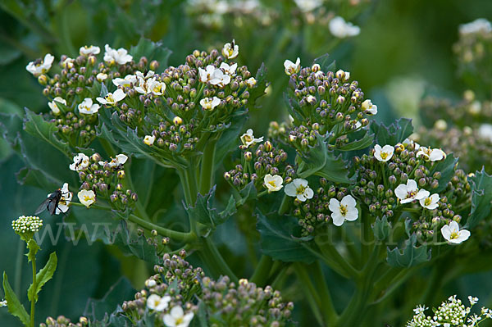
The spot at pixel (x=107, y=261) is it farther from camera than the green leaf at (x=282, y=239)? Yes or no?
Yes.

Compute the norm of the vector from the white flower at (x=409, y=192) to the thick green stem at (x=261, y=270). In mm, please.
69 mm.

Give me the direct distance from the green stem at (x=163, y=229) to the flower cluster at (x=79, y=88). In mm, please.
64 mm.

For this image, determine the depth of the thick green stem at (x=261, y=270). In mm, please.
342 mm.

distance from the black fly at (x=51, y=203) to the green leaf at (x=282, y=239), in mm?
89 mm.

